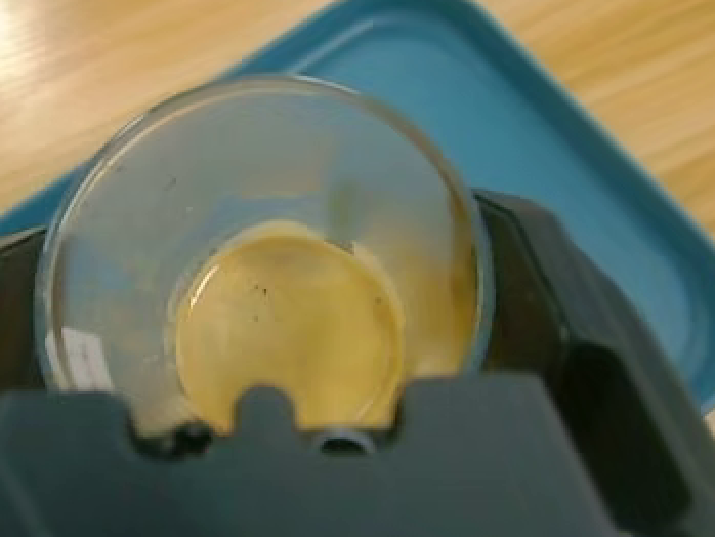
Tell me the distance between the camera and pixel <507, 42>.
A: 17.9 inches
B: 8.4 inches
=> B
When you look at this picture and think about how far things are from the camera, which would you say is nearer, pixel <623, 105> or pixel <205, 509>?
A: pixel <623, 105>
B: pixel <205, 509>
=> B
Does the gap between the lens and pixel <609, 21> exceed 20 inches?
A: No
B: Yes
=> A
Distance between pixel <576, 35> and pixel <205, 509> please
A: 4.5 inches
B: 8.7 inches
=> B
Depth estimate for pixel <576, 35>, please.
A: 16.9 inches
B: 8.9 inches
=> B
What's the distance to pixel <636, 64> from the camera position?
A: 13.8 inches
B: 21.7 inches
C: 8.8 inches
D: 5.6 inches
=> C
Where along the depth axis is pixel <494, 62>, counting from the camera?
A: 8.5 inches
B: 36.7 inches
C: 17.7 inches
=> A
Estimate the distance that separates pixel <494, 62> and pixel <609, 21>.
A: 1.8 inches
B: 3.8 inches
=> A
